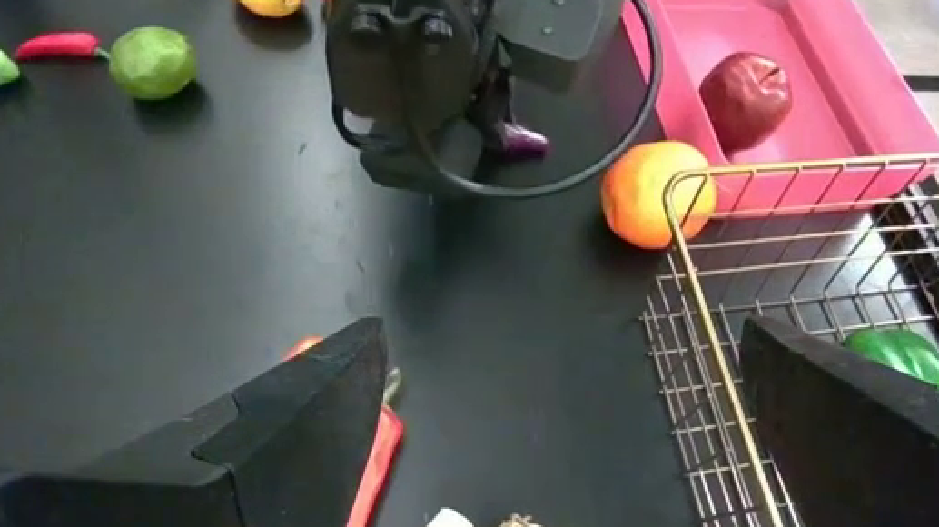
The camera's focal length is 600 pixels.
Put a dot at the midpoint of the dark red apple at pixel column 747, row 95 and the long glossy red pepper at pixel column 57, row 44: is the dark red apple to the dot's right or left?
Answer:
right
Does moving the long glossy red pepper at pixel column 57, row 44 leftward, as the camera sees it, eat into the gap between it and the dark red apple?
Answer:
no
